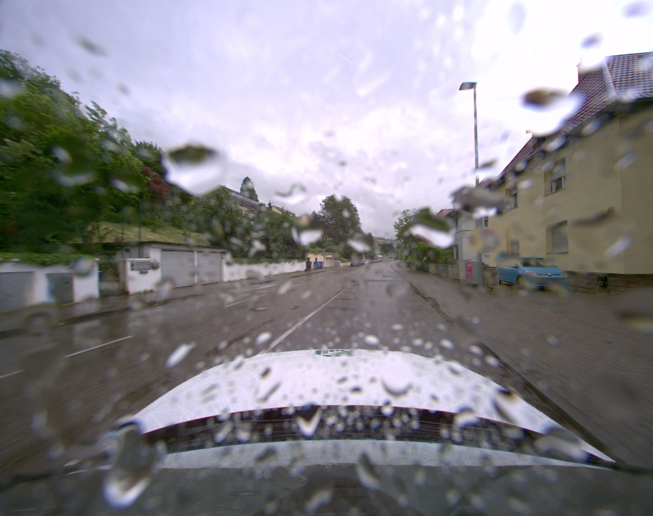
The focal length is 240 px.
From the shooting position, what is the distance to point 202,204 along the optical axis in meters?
23.8

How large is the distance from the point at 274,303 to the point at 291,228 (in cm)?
2930

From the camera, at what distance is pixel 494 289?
10.6m

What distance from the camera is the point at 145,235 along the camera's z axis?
68.0 feet

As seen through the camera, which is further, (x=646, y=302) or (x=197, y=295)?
(x=197, y=295)

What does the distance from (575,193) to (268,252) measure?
897 inches

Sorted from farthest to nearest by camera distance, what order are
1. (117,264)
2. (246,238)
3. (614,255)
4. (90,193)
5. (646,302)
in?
(246,238), (117,264), (90,193), (614,255), (646,302)

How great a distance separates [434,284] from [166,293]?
14.0m

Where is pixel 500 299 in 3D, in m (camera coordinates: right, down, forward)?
(5.64, 1.43, 8.14)

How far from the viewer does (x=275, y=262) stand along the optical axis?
26.1 metres

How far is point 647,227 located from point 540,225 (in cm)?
452

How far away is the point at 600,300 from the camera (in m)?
7.72

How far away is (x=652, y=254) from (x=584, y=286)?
2.40 meters

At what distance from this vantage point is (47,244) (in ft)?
28.8

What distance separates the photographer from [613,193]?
9171 millimetres

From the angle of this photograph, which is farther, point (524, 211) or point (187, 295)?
point (524, 211)

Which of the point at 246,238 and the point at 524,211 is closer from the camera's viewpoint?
the point at 524,211

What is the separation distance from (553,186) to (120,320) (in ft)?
72.4

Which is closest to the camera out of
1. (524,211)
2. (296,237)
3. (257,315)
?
(257,315)

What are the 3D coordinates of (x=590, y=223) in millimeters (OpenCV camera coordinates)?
(10800, -1354, 10182)

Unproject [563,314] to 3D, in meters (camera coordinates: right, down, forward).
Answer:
(5.61, 1.38, 5.89)

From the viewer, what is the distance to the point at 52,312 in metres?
8.03

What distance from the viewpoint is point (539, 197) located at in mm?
13299
